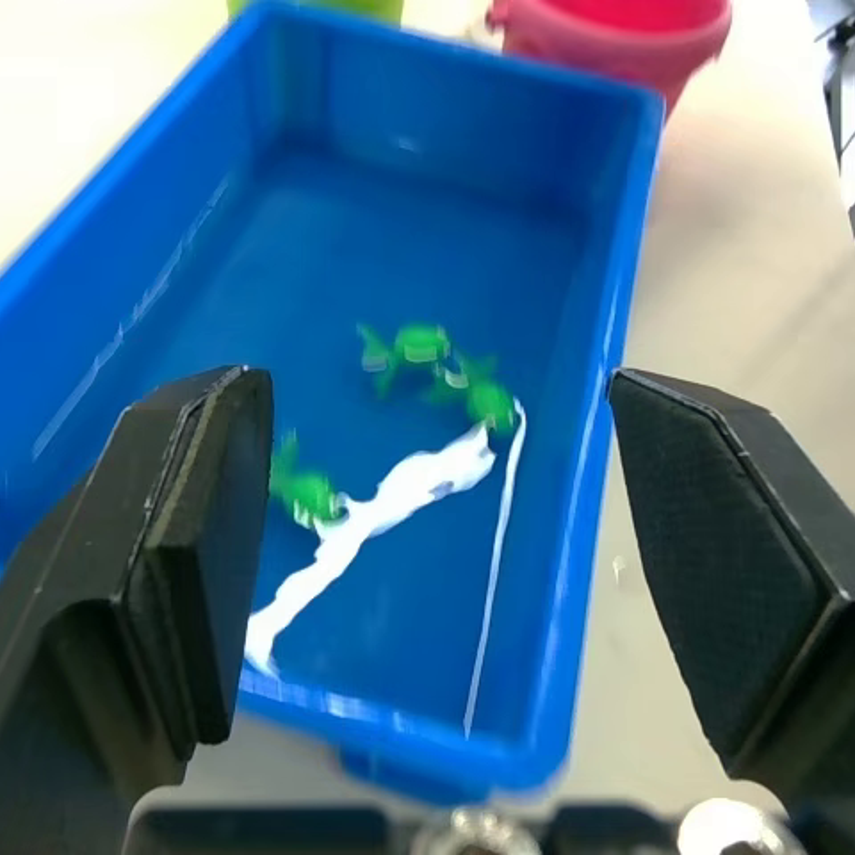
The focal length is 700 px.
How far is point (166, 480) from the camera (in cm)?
6.1
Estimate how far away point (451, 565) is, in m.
0.21
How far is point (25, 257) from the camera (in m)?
0.20
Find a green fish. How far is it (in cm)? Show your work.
Location: (305, 494)
Opposite edges: (280, 500), (316, 474)
Span in pixels = sqrt((316 - 280)^2 + (500 - 474)^2) = 44 px
Real span ≈ 1.4 cm
Depth = focal length * real span / span in pixels = 700 * 1.4 / 44 = 22.3 cm
